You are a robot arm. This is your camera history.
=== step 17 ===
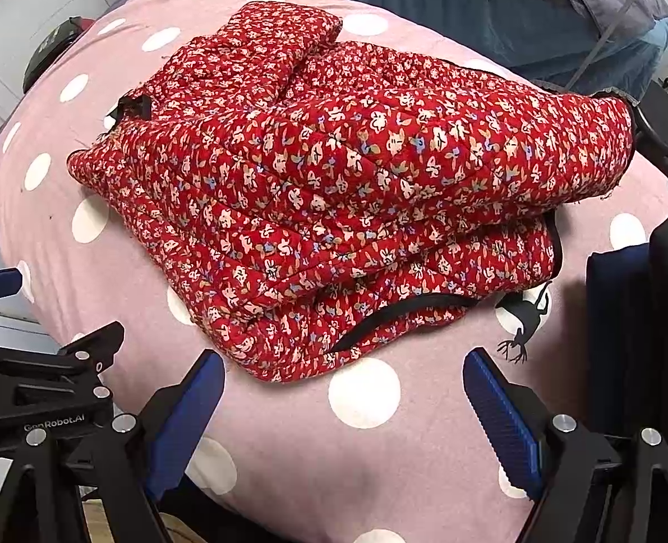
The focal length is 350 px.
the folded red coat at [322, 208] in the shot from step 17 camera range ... 24 cm
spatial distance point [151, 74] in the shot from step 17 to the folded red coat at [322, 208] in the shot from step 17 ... 43 cm
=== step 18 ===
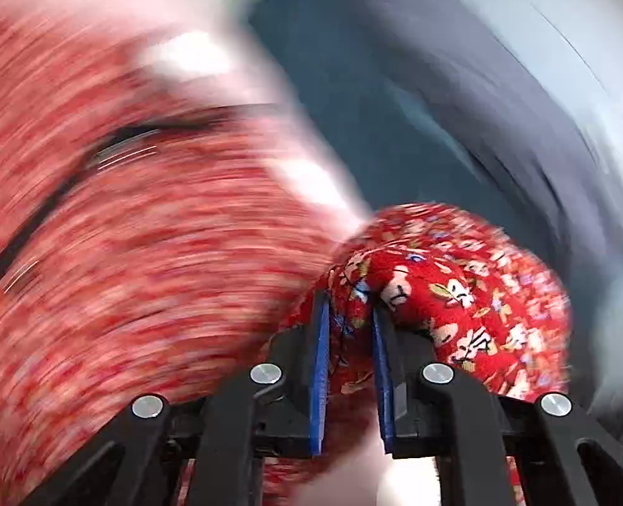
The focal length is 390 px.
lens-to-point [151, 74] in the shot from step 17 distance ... 42 cm
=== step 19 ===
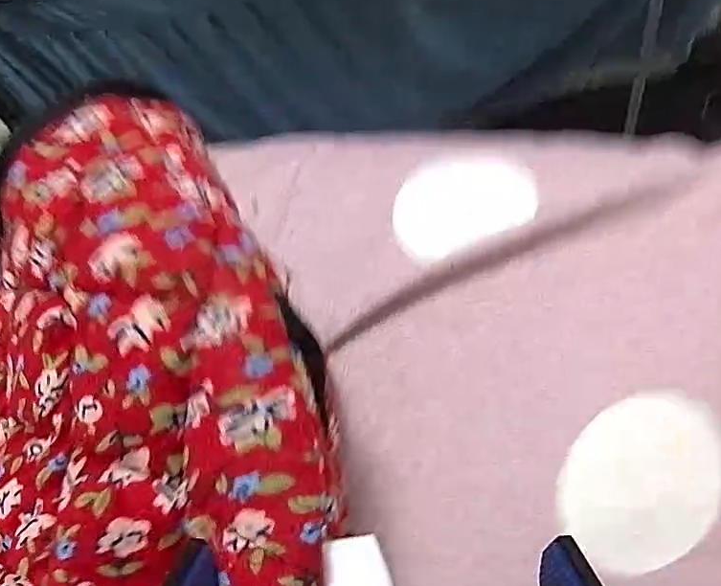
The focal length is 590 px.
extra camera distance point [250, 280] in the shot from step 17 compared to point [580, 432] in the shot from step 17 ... 19 cm
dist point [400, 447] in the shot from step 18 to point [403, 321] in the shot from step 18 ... 4 cm
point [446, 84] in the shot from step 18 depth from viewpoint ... 76 cm
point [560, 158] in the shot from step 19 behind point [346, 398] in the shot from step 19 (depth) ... 5 cm
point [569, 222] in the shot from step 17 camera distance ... 31 cm
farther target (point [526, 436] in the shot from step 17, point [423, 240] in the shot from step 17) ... point [423, 240] in the shot from step 17
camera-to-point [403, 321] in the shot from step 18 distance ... 10 cm
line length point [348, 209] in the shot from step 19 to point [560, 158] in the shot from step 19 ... 12 cm
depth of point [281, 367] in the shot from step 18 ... 9 cm
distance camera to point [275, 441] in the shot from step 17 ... 29 cm
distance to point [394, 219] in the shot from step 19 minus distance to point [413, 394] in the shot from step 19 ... 4 cm
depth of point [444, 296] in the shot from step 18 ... 10 cm
